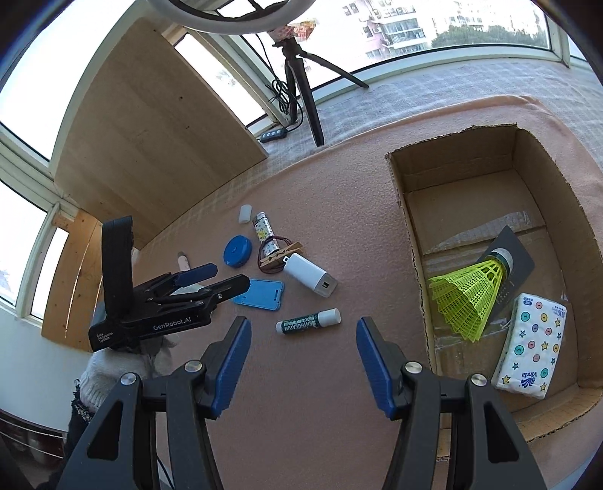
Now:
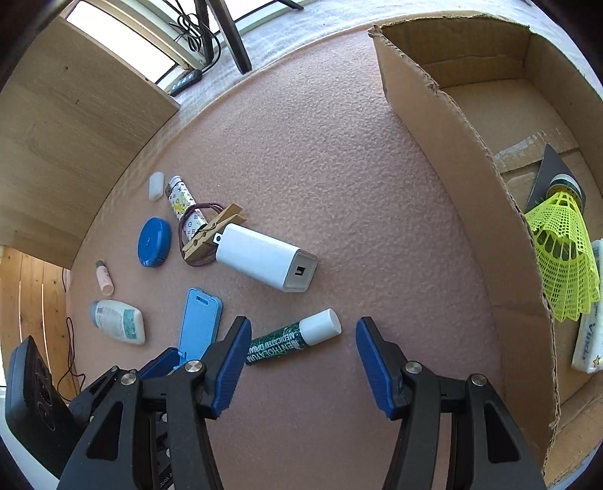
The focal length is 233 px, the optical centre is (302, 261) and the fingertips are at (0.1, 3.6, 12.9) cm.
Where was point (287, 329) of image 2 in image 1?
[311, 315]
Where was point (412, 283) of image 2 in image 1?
[383, 304]
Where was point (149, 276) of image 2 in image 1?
[228, 272]
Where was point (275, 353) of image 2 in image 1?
[301, 327]
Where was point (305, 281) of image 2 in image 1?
[328, 291]
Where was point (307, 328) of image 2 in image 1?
[322, 316]
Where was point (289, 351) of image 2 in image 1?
[309, 327]
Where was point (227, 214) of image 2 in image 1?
[293, 247]
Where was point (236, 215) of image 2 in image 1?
[298, 249]
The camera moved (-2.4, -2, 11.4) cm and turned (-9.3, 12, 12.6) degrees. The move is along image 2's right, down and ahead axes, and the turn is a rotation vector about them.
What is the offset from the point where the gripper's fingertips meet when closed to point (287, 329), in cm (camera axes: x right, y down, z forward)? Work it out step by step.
Match in image 1: (311, 315)
Lens distortion: small
Corrected for the turn = (311, 315) rotated by (9.3, -12, -12.6) degrees = (270, 279)
Disparity in y = 279 − 329 = -50 px
Pixels from centre = 279 − 261 = 18 px
Depth = (focal length × move down − pixels from centre × move ahead) ÷ disparity = (233 × (-2) − 18 × 11.4) ÷ (-50) = (-466 − 205.2) ÷ (-50) = -671.2 ÷ (-50) = 13.4 cm
Right of the camera ≈ -0.9 cm
Down from the camera ≈ 4.1 cm
From the fingertips = (right, down, depth) − fingertips = (-0.9, 4.1, 13.4) − (0.1, 3.6, 12.9) = (-1.0, 0.5, 0.5) cm
Would closing now pinch that exact spot? yes
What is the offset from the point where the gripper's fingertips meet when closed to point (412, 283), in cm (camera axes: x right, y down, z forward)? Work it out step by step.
Match in image 1: (383, 304)
Lens distortion: small
Corrected for the turn = (383, 304) rotated by (9.3, -12, -12.6) degrees = (334, 252)
Disparity in x = 334 − 412 = -78 px
Pixels from centre = 334 − 302 = 32 px
Depth = (focal length × move right − pixels from centre × move ahead) ÷ disparity = (233 × (-2.4) − 32 × 11.4) ÷ (-78) = (-559.2 − 364.8) ÷ (-78) = -924 ÷ (-78) = 11.8 cm
Right of the camera ≈ 6.0 cm
Down from the camera ≈ 1.2 cm
From the fingertips = (right, down, depth) − fingertips = (6.0, 1.2, 11.8) − (0.1, 3.6, 12.9) = (5.9, -2.4, -1.1) cm
Would closing now pinch that exact spot? no
